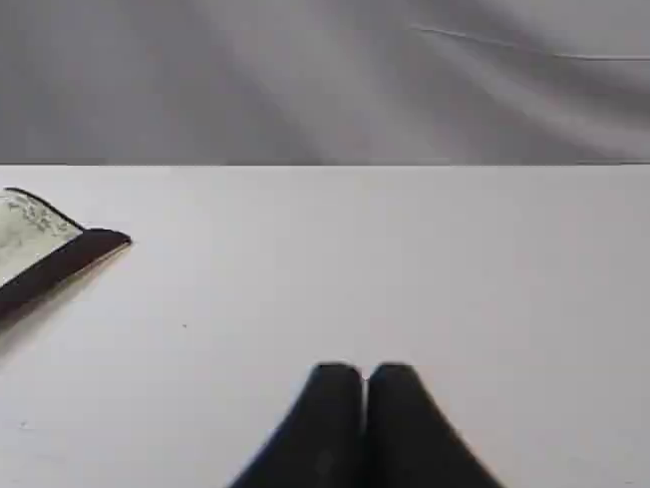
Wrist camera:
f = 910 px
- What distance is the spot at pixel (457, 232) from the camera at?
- 0.59 m
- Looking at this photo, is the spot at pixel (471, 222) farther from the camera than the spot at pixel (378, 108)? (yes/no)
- No
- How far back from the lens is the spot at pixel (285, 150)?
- 1.50 m
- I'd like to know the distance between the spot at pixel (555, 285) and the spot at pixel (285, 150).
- 1.01 m
